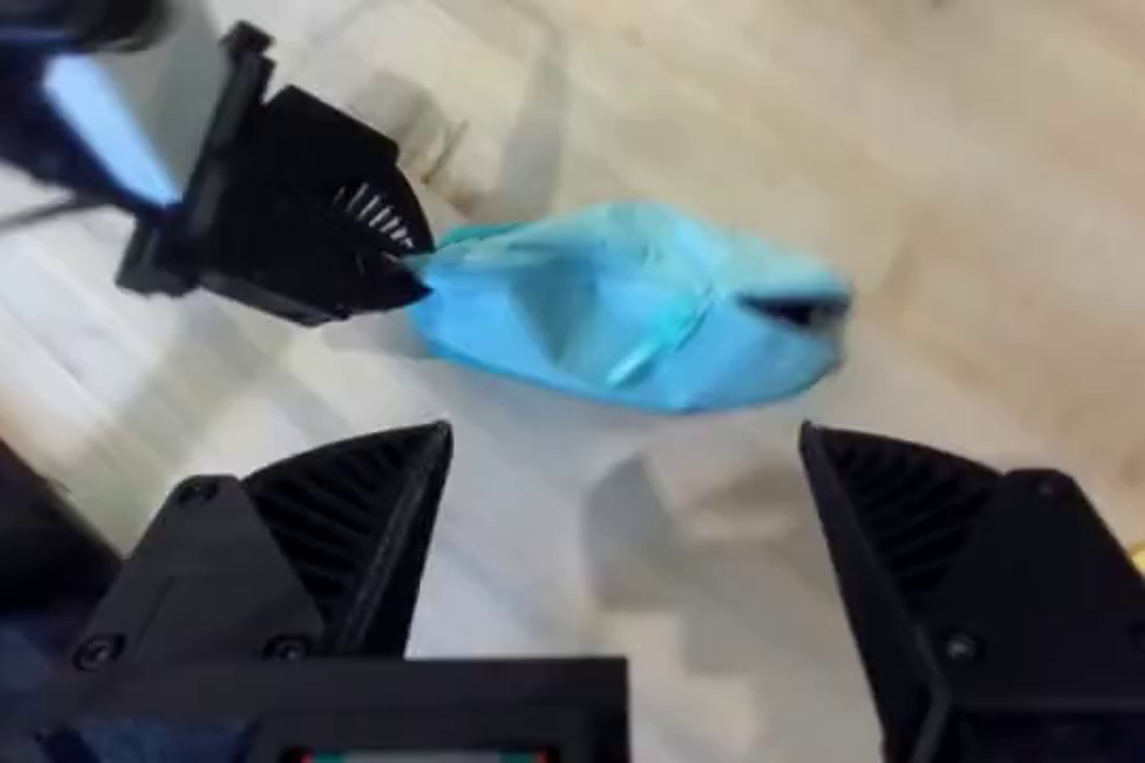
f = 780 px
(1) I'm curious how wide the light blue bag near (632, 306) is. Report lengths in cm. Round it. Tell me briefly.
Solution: Around 10 cm across.
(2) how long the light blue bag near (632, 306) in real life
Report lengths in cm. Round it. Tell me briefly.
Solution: close to 20 cm
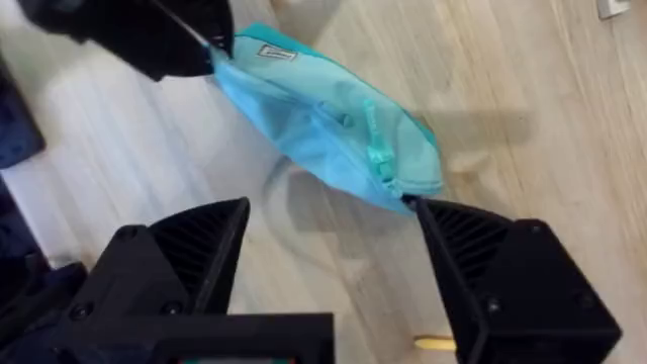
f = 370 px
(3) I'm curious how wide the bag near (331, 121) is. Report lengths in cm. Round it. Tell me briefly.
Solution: Around 9 cm across.
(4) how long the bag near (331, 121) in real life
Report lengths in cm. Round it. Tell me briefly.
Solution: close to 20 cm
